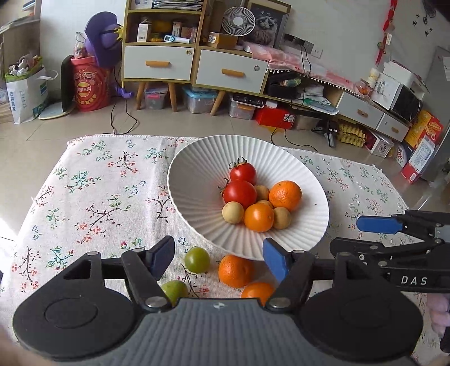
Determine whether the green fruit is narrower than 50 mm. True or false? True
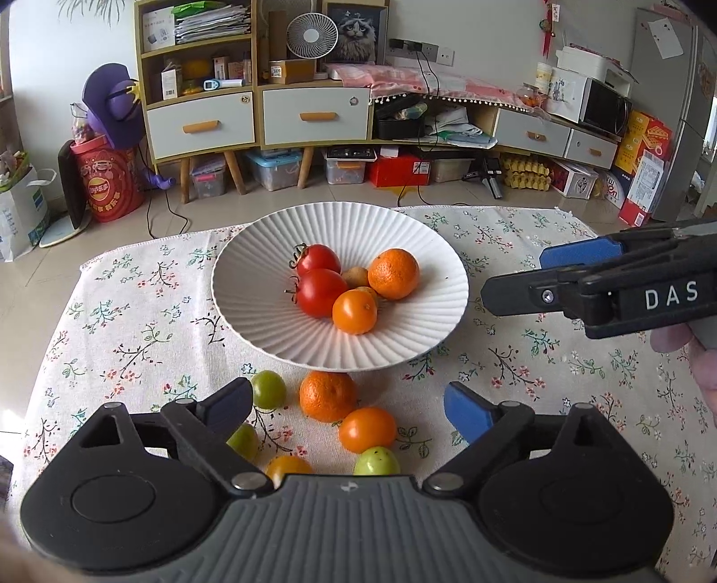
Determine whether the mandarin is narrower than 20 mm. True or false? False
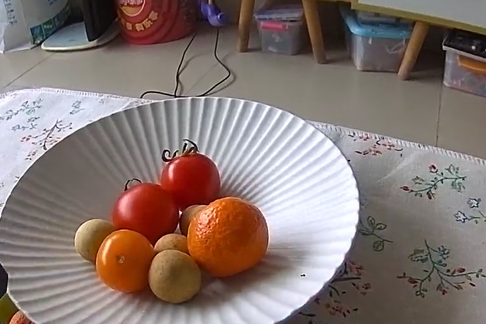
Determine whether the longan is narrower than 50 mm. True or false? True
